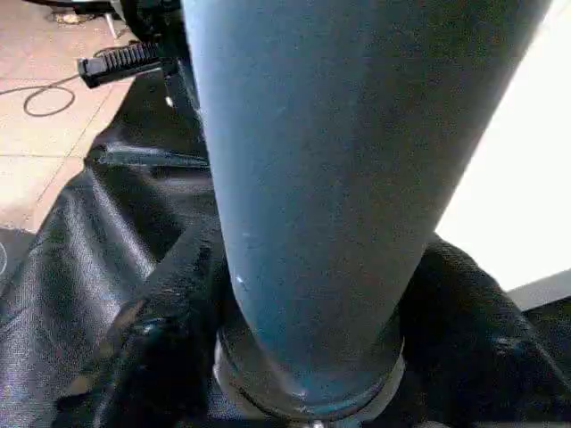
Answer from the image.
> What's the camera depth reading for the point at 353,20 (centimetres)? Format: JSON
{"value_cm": 3.4}
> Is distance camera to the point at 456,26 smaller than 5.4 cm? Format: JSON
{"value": true}
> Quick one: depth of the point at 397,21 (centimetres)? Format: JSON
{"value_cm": 3.4}
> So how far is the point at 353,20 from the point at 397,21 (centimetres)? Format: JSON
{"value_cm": 0.4}
